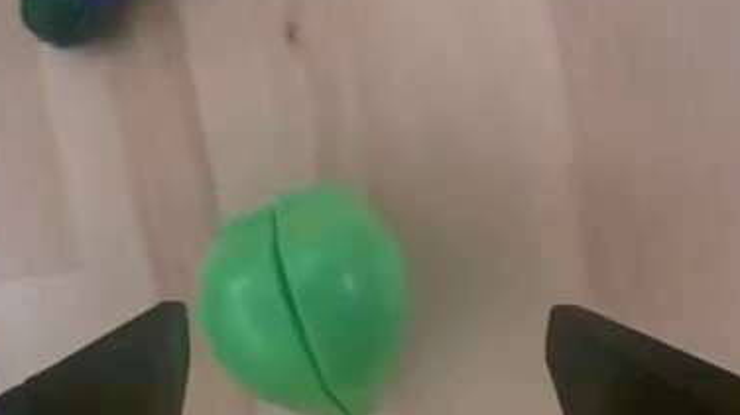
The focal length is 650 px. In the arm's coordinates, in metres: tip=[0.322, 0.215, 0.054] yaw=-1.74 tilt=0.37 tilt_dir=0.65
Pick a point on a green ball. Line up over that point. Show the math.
Green ball: at (306, 272)
Spot straight below the gripper: (407, 299)
Offset right in the picture: about -0.020 m
Offset up in the picture: about 0.008 m
Picture right, in the arm's axes = (cos(yaw), sin(yaw)) = (cos(-1.74), sin(-1.74)) = (-0.168, -0.986)
Picture up, in the arm's axes = (-sin(yaw), cos(yaw)) = (0.986, -0.168)
Move = offset right * picture right + offset up * picture up = -0.020 * (-0.168, -0.986) + 0.008 * (0.986, -0.168) = (0.011, 0.018) m
Goal = tip + move = (0.322, 0.215) + (0.011, 0.018) = (0.333, 0.233) m
Distance to move = sqrt(0.011^2 + 0.018^2) = 0.021 m
Already lined up (within 0.02 m)? 0.021 >= 0.02, so no
